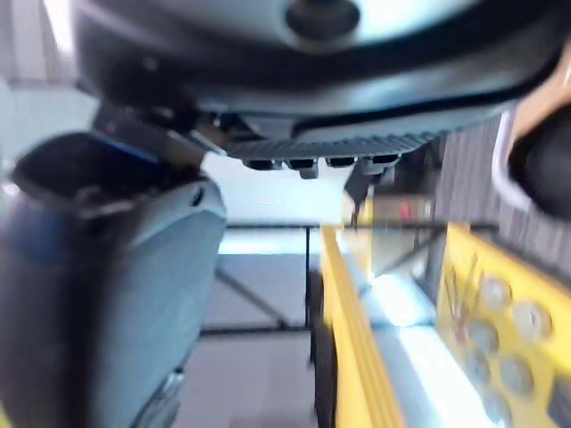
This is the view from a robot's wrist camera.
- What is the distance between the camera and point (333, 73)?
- ~4.8cm.
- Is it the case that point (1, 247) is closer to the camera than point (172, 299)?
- Yes.
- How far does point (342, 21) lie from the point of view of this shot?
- ~4.1cm.
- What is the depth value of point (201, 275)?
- ~8.4cm.
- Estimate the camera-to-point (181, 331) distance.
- ~7.8cm.
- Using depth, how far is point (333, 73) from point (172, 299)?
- ~6.7cm.
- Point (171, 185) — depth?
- ~6.5cm.
